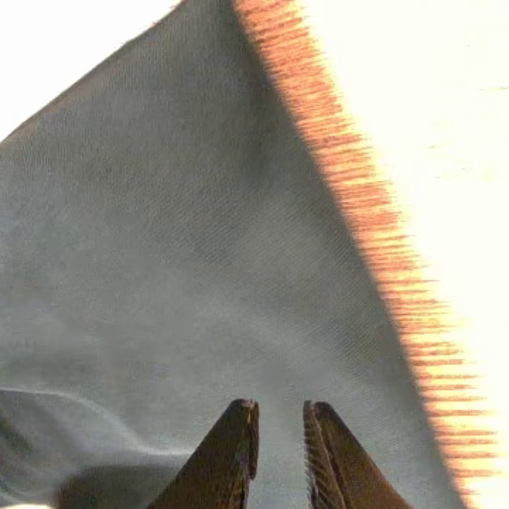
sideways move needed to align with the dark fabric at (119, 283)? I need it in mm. left by 56 millimeters
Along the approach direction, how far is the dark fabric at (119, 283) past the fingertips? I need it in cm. 6.9 centimeters
